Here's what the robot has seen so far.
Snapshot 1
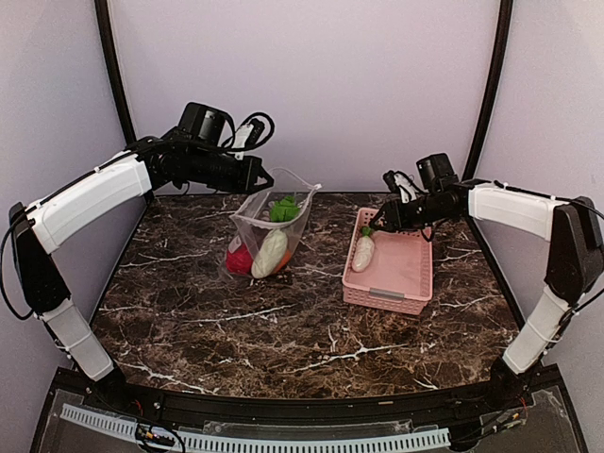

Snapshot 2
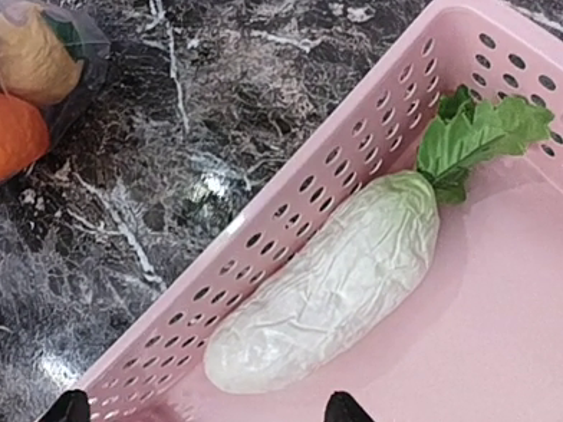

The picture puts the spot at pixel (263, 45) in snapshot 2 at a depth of 11 in.
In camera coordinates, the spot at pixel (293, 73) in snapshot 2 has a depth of 11 in.
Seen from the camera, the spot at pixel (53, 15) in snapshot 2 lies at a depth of 11 in.
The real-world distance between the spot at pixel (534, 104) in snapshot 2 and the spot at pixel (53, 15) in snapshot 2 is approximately 11 in.
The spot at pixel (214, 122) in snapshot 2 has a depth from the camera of 11 in.
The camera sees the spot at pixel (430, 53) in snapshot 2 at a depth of 7 in.
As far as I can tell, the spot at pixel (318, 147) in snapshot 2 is 7 in from the camera.
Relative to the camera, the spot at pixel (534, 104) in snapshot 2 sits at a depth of 7 in.
